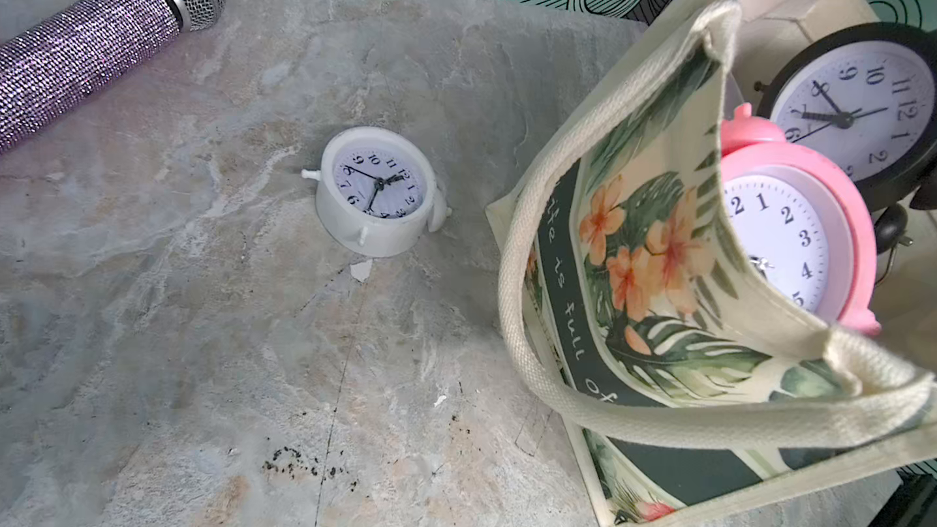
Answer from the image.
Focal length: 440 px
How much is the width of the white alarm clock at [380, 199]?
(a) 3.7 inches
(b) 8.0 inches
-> a
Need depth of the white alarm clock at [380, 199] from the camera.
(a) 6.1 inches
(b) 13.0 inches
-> b
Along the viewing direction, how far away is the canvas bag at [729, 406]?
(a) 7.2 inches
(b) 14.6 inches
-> a
